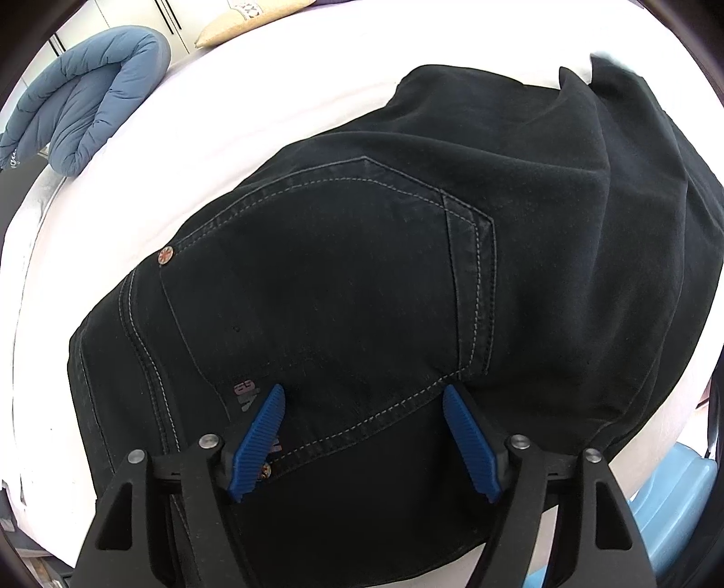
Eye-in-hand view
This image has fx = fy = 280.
**Question:** For the log: distance between the spot at [387, 240] and the black pants at pixel [362, 281]?
**Answer:** 24 mm

**Question:** Of the white bed at pixel [281, 109] and the black pants at pixel [362, 281], which is a longer way from the camera?
**Answer:** the white bed

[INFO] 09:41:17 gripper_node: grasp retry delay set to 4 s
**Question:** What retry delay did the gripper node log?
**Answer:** 4 s

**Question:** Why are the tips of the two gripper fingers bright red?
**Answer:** They're blue, not red.

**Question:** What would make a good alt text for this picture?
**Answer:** A two-fingered gripper reaches over a dark garment with pale stitching spread on a white surface.

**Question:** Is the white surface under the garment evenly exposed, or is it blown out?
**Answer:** Much of the white surface is so bright that it looks washed out, with little texture visible.

